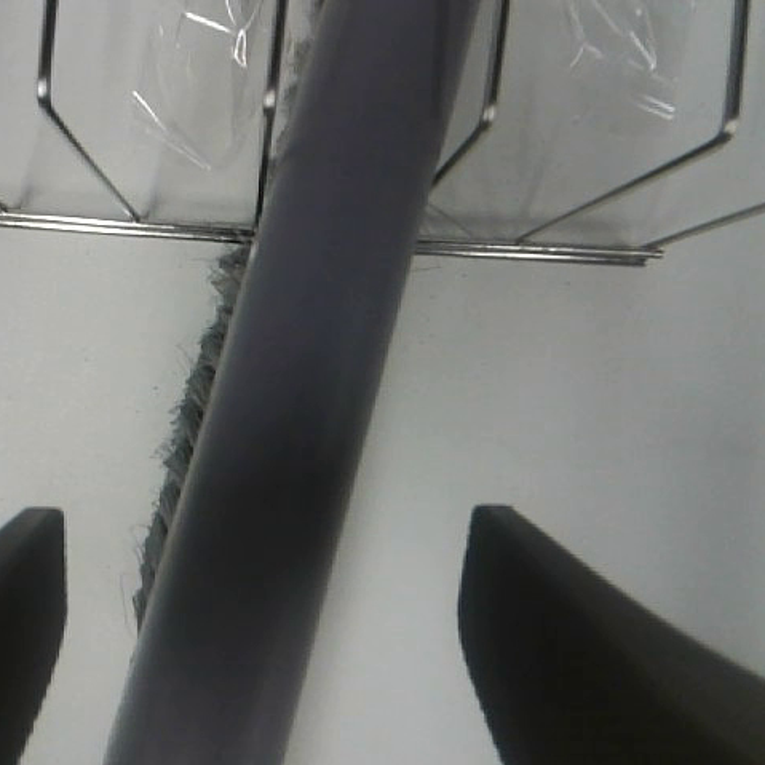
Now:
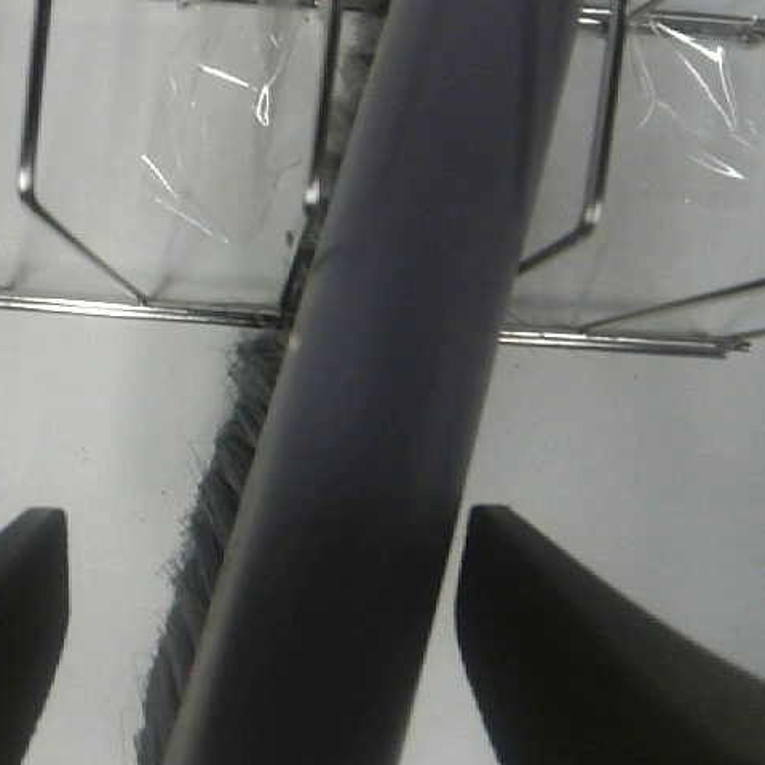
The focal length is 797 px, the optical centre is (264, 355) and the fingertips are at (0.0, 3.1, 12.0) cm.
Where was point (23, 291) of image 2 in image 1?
[29, 210]
